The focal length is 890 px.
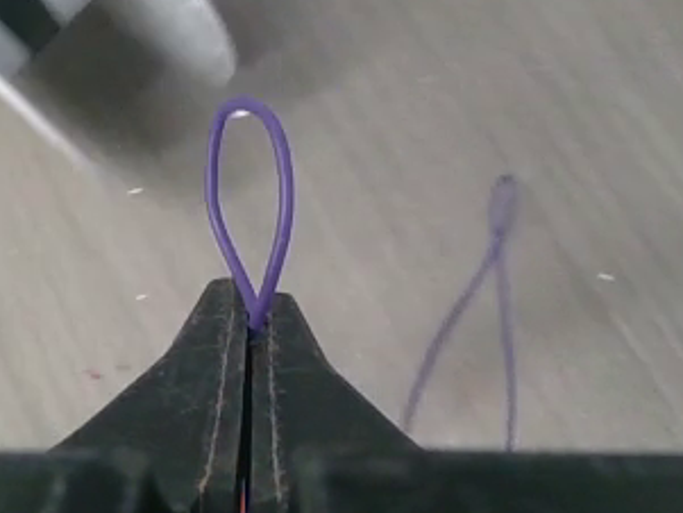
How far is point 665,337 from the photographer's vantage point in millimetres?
376

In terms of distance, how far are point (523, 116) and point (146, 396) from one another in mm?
317

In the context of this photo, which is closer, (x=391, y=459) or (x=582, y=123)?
(x=391, y=459)

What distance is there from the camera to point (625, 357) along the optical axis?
37.8cm

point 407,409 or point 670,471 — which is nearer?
point 670,471

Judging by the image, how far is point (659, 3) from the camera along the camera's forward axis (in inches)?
14.99

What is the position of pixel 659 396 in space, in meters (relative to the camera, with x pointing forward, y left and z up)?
(0.376, -0.128, -0.056)

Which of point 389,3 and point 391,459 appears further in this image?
point 389,3

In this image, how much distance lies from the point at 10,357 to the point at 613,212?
282mm

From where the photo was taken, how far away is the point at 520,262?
385 millimetres

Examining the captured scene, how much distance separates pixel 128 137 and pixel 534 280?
7.69 inches

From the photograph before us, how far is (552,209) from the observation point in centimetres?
38.4

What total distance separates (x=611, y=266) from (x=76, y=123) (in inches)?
9.89

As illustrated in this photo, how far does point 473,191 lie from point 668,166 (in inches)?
3.15

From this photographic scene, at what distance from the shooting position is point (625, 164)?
38.1 cm

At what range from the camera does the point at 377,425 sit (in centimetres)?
9.0

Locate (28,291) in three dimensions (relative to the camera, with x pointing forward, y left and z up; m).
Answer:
(0.417, 0.150, -0.017)

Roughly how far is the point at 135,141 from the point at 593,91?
0.207 m

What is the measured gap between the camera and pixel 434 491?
3.5 centimetres

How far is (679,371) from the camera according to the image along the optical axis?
37.5 cm

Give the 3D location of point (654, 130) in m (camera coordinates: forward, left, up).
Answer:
(0.379, -0.130, 0.053)
